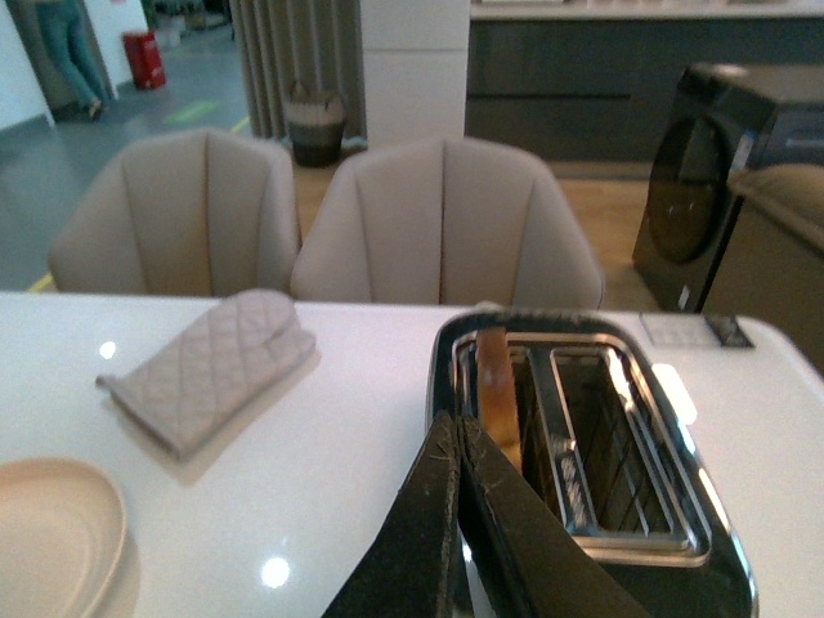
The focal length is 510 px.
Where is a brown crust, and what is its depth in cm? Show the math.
Location: (489, 388)
Endpoints: (479, 402), (515, 399)
Apparent span = √((515 - 479)² + (402 - 399)²) = 36 px
True span ≈ 2.0 cm
Depth = focal length × true span / apparent span = 510 × 2.0 / 36 = 28.3 cm
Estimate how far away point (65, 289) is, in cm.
90.3
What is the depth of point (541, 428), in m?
0.314
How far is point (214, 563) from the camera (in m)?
0.433
